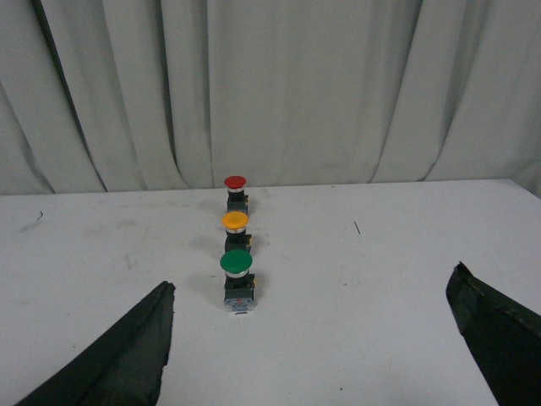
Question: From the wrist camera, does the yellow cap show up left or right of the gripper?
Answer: My answer: left.

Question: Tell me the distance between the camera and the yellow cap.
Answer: I'd estimate 473 mm.

